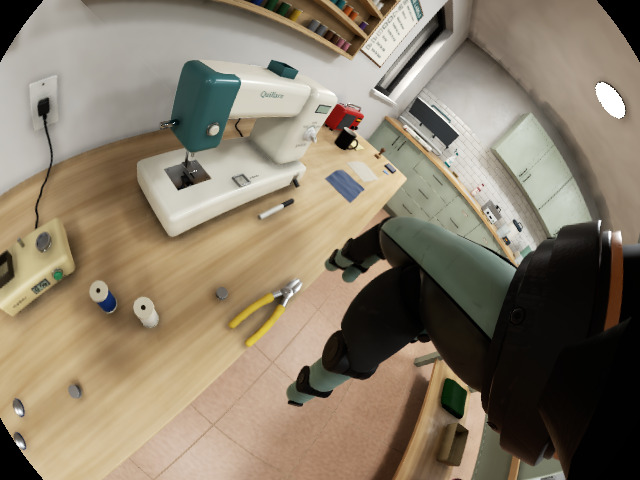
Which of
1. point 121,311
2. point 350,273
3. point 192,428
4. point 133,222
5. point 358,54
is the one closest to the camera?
point 350,273

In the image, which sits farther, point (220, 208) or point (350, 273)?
point (220, 208)

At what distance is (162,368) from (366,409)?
129.3cm

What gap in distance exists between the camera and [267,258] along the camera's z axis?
17.77 inches

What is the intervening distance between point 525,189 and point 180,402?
3.113 meters

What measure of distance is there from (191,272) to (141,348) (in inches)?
6.41

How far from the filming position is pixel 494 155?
2026 millimetres

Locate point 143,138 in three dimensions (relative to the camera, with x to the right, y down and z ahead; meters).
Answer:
(-0.495, -0.285, 0.433)

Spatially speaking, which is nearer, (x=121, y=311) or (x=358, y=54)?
(x=121, y=311)

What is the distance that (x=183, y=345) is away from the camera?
0.268 meters

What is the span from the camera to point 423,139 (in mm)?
2092

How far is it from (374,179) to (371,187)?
0.320 feet

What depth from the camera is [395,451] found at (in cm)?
91.4

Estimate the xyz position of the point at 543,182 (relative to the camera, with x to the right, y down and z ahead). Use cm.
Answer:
(259.3, -66.7, 155.2)

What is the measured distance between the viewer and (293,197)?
0.614 metres

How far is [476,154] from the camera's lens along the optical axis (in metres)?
2.157

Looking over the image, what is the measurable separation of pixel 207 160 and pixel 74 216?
326mm

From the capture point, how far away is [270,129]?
0.484m

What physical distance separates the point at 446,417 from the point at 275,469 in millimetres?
1167

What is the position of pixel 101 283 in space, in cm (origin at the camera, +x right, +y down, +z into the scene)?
(-30.6, 6.1, 19.6)

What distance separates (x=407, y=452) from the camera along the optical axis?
750 millimetres

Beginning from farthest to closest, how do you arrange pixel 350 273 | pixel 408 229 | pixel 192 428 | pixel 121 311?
pixel 192 428 → pixel 121 311 → pixel 350 273 → pixel 408 229

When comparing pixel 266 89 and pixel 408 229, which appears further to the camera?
pixel 266 89
